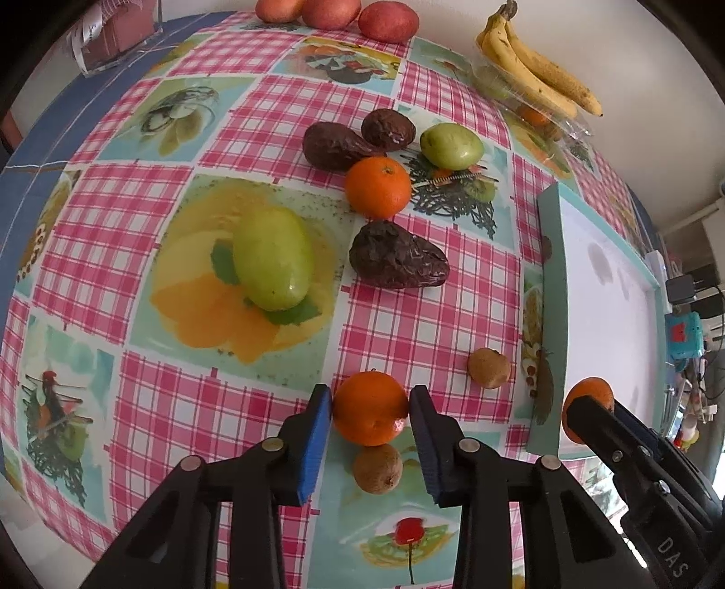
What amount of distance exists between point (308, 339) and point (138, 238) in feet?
0.39

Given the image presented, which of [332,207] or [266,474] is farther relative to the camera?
[332,207]

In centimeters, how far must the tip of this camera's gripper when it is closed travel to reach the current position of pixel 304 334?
4.0

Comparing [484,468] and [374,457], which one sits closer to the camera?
[484,468]

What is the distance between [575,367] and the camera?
17.3 centimetres

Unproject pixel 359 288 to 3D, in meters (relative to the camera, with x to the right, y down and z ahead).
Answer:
(-0.004, -0.015, 0.143)

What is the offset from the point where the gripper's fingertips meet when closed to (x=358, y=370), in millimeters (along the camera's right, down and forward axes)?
(-4, -10, 4)

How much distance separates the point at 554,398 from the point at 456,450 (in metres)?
0.11

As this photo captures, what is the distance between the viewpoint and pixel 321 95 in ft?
0.53

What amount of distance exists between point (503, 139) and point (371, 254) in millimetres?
207

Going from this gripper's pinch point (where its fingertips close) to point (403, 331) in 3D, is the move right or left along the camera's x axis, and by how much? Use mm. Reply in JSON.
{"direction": "right", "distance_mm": 19}

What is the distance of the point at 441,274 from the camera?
5.36 inches

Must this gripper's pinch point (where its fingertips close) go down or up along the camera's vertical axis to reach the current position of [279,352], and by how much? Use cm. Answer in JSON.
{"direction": "up", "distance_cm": 1.9}

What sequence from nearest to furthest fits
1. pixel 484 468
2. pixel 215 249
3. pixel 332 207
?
1. pixel 484 468
2. pixel 215 249
3. pixel 332 207

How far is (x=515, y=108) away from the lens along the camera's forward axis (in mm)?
222

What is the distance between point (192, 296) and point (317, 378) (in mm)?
76

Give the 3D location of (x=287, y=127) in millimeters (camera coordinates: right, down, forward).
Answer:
(-54, -129, 150)

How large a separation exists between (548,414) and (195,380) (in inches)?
7.81

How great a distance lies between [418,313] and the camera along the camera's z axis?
0.488 feet

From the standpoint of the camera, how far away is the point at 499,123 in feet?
0.68

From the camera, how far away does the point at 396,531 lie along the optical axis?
12.0 cm

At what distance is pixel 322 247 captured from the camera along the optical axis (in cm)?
14.2

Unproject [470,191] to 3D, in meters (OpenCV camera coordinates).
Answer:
(0.076, -0.093, 0.179)

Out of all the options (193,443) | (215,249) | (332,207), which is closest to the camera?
(193,443)

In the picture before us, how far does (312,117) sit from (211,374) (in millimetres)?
179

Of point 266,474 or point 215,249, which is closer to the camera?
point 266,474

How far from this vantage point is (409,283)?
5.17 inches
